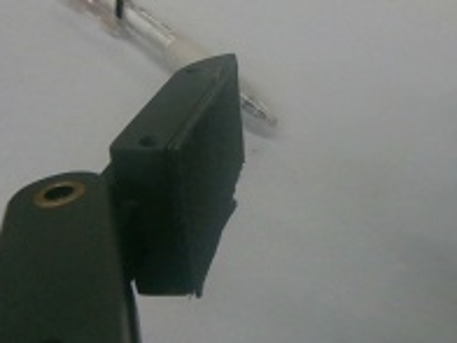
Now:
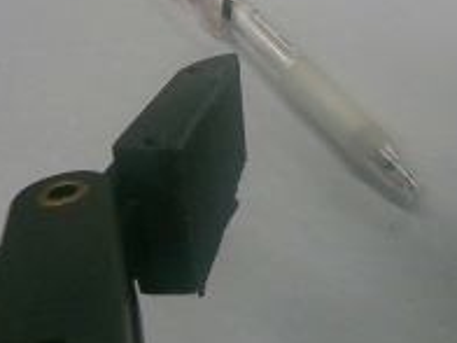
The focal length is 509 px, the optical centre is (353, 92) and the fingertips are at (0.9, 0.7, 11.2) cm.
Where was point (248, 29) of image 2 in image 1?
[137, 23]
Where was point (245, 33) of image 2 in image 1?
[136, 27]
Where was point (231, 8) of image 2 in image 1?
[122, 8]
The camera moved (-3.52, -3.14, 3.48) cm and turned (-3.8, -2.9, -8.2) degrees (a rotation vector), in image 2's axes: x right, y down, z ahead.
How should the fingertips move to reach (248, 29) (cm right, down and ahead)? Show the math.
Same point in image 1: (137, 23)
Lens distortion: small
With the camera's turn undone = (137, 23) rotated by (3.8, 2.9, 8.2) degrees = (178, -38)
Disparity in x = 178 − 248 = -70 px
Pixels from centre = 178 − 353 = -175 px
Depth = (focal length × move right − pixels from centre × move ahead) / disparity = (509 × (-3.52) − (-175) × 3.48) / (-70) = (-1791.68 − (-609)) / (-70) = -1182.68 / (-70) = 16.9 cm
Right of the camera = (x − centre x) × depth / focal length = (248 − 353) × 16.9 / 509 = -3.5 cm
Down from the camera = (y − centre y) × depth / focal length = (29 − 92) × 16.9 / 509 = -2.1 cm
Offset = (right, down, depth) − fingertips = (-3.5, -2.1, 16.9) − (0.9, 0.7, 11.2) = (-4.4, -2.8, 5.7) cm
Is that point where the fingertips would close? no
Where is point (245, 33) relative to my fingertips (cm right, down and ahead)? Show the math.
Same point in image 1: (136, 27)
Lens distortion: small
With the camera's turn undone = (136, 27) rotated by (3.8, 2.9, 8.2) degrees = (177, -34)
Disparity in x = 177 − 245 = -68 px
Pixels from centre = 177 − 353 = -176 px
Depth = (focal length × move right − pixels from centre × move ahead) / disparity = (509 × (-3.52) − (-176) × 3.48) / (-68) = (-1791.68 − (-612.48)) / (-68) = -1179.2 / (-68) = 17.3 cm
Right of the camera = (x − centre x) × depth / focal length = (245 − 353) × 17.3 / 509 = -3.7 cm
Down from the camera = (y − centre y) × depth / focal length = (33 − 92) × 17.3 / 509 = -2.0 cm
Offset = (right, down, depth) − fingertips = (-3.7, -2.0, 17.3) − (0.9, 0.7, 11.2) = (-4.6, -2.7, 6.1) cm
Is that point where the fingertips would close? no
